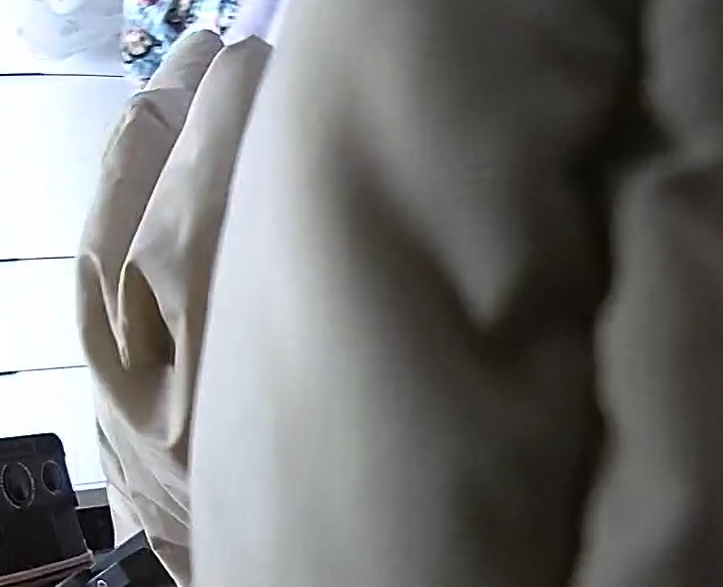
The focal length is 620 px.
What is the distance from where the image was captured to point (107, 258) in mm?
148

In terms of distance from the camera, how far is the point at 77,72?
2.195 metres

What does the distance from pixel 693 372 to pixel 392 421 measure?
0.023 meters

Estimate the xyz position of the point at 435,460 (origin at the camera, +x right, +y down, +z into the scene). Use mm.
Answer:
(5, 12, 45)

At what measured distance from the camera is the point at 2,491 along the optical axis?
22.7 centimetres

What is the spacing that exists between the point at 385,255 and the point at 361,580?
0.083 ft

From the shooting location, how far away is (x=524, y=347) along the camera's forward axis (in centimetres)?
4.6

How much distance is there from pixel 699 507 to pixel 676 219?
2.2cm

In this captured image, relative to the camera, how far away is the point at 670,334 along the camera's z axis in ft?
0.138

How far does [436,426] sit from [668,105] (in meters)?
0.031

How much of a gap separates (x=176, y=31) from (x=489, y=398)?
922 millimetres

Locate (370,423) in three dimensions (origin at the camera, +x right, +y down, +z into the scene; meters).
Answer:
(0.001, 0.010, 0.046)

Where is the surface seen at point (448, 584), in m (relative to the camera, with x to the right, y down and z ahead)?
(0.006, 0.022, 0.043)

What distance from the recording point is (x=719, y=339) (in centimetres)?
4.0

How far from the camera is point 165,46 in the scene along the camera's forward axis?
2.747 ft

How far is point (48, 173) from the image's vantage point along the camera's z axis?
2078mm

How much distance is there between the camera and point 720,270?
4.1cm
